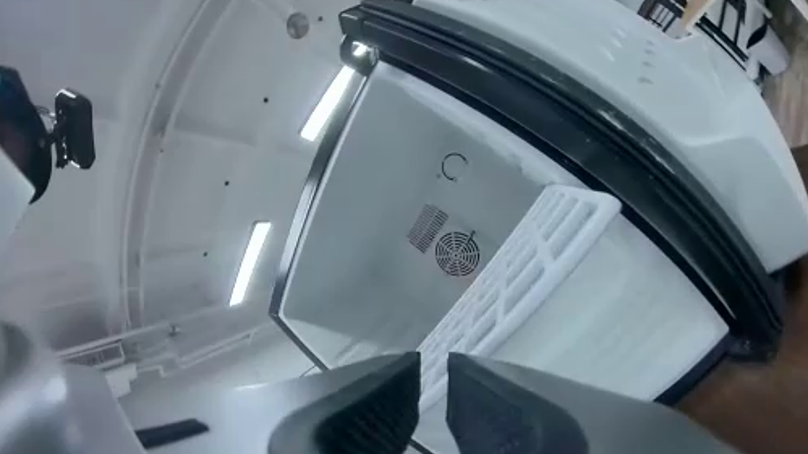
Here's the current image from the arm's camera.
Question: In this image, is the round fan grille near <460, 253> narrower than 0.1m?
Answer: yes

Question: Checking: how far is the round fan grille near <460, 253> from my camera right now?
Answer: 0.432m

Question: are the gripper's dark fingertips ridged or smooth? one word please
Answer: ridged

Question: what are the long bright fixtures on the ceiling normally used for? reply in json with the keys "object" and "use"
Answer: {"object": "ceiling lights", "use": "lighting up the room"}

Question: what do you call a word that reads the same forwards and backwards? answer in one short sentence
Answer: it's called a palindrome.

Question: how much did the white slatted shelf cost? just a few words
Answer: can't tell from a photo

